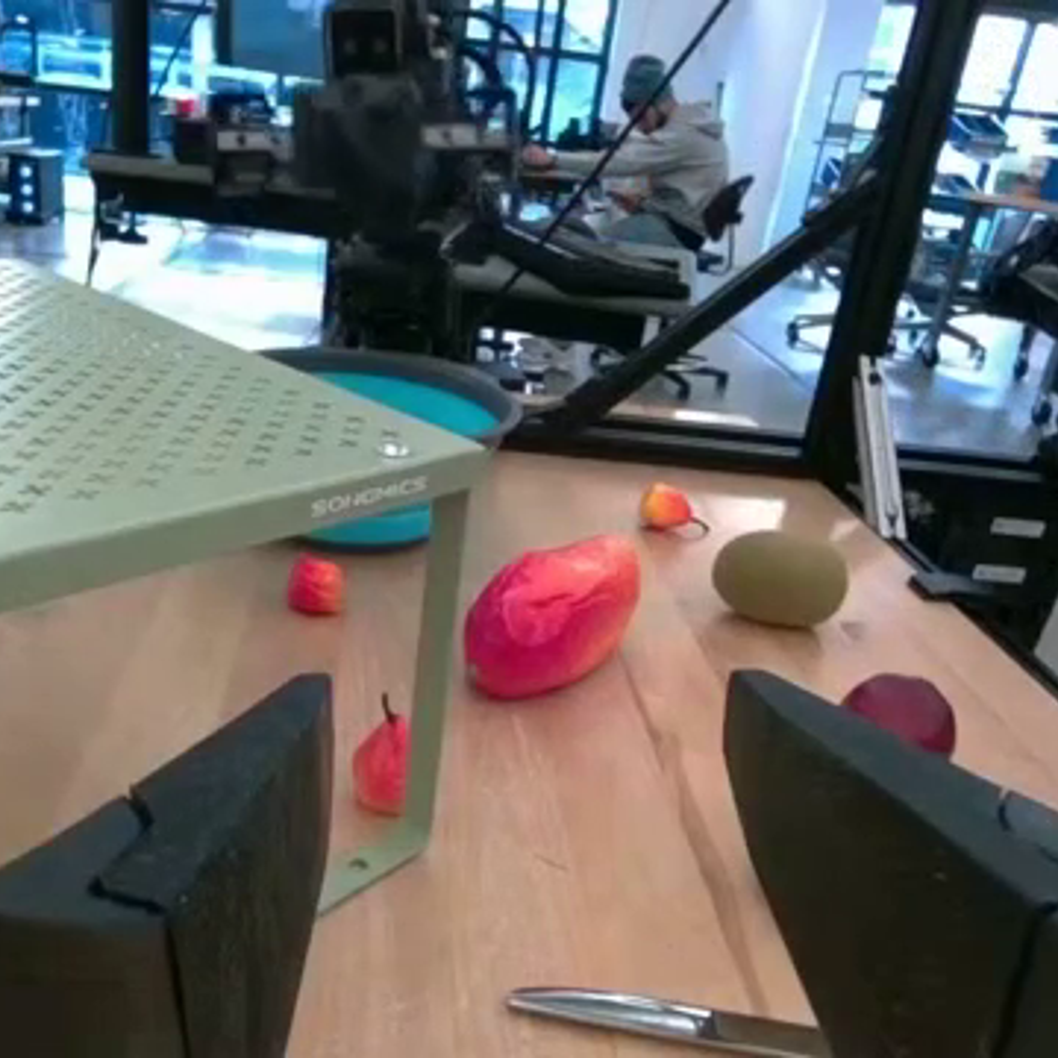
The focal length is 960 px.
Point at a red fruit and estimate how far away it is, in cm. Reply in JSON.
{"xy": [551, 615], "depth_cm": 42.3}
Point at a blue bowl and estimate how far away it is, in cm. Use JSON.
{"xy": [445, 395], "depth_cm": 69.9}
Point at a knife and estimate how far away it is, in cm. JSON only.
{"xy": [636, 1012], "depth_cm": 28.2}
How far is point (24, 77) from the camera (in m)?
4.72
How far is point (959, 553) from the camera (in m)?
0.80
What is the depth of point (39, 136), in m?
4.93
